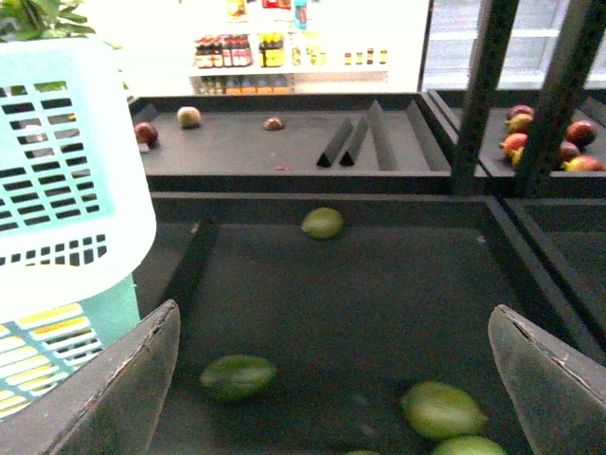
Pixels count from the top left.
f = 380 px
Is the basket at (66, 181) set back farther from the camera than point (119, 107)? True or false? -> true
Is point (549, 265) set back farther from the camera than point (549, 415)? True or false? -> true
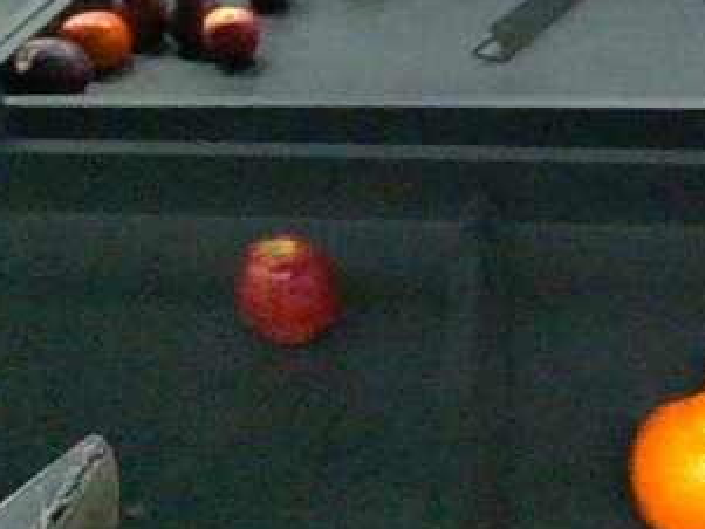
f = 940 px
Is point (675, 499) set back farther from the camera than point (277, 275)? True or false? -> false
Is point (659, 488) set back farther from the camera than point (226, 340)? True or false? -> false
